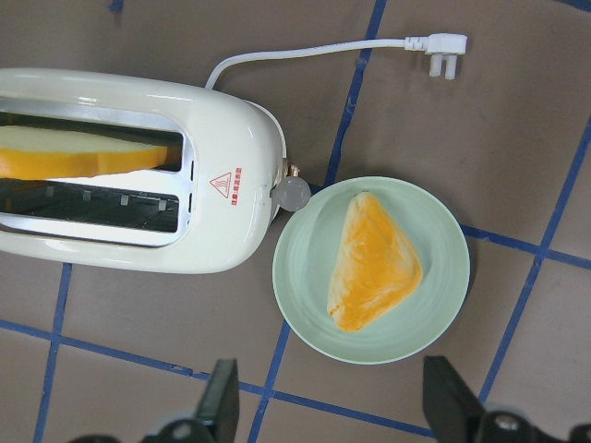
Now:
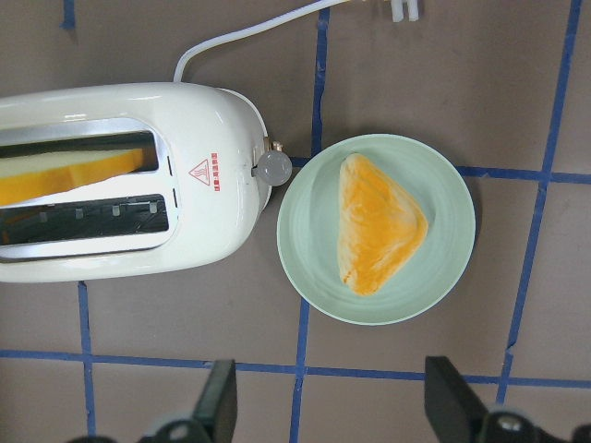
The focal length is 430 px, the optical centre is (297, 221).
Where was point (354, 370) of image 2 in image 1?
[320, 403]
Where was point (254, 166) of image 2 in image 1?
[273, 188]
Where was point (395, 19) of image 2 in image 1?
[432, 74]
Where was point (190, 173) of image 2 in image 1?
[211, 182]
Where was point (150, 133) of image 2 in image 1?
[180, 135]
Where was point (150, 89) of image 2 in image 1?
[190, 93]
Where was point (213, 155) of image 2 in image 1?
[238, 170]
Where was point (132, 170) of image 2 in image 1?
[154, 166]
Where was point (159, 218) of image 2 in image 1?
[165, 216]
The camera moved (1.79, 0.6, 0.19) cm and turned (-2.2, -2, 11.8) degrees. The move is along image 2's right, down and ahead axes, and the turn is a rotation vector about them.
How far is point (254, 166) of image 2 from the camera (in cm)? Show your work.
Match in image 1: (273, 188)
Lens distortion: small
With the camera's turn undone = (273, 188) rotated by (2.2, 2, -11.8) degrees = (280, 176)
Disparity in x = 280 - 254 = 26 px
Pixels from centre = 280 - 297 = -17 px
Depth = (focal length * move right - pixels from centre * move ahead) / disparity = (430 * 1.79 - (-17) * 0.19) / 26 = (769.7 - (-3.23)) / 26 = 772.93 / 26 = 29.7 cm
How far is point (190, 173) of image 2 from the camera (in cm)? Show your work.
Match in image 1: (211, 182)
Lens distortion: small
With the camera's turn undone = (211, 182) rotated by (2.2, 2, -11.8) degrees = (218, 183)
Disparity in x = 218 - 190 = 28 px
Pixels from centre = 218 - 297 = -79 px
Depth = (focal length * move right - pixels from centre * move ahead) / disparity = (430 * 1.79 - (-79) * 0.19) / 28 = (769.7 - (-15.01)) / 28 = 784.71 / 28 = 28.0 cm
